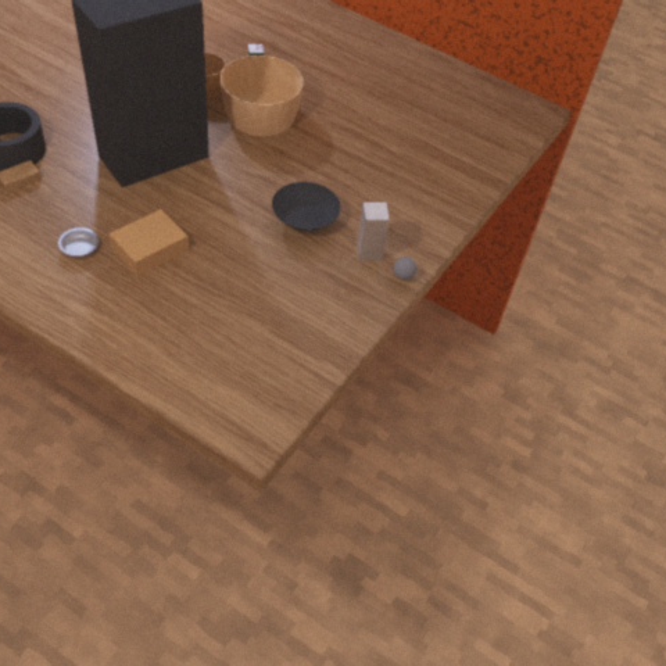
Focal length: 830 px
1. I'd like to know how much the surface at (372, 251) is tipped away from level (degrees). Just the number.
90
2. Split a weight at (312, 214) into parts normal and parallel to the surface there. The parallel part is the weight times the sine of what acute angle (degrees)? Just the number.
0
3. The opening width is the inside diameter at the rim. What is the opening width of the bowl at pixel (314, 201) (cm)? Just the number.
9
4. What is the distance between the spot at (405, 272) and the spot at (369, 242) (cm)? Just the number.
6
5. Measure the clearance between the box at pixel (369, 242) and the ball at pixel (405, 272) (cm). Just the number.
2
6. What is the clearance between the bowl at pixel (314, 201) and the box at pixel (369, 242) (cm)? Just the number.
4
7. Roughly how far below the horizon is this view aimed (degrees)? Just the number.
51
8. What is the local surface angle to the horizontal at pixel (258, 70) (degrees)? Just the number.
83
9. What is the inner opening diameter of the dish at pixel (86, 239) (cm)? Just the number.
4
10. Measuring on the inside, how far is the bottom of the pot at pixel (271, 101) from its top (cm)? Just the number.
6
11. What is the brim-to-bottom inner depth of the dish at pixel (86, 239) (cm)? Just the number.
1
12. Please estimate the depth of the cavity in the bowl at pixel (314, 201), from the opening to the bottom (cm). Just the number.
2
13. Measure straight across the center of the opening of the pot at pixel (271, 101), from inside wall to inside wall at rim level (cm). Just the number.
12
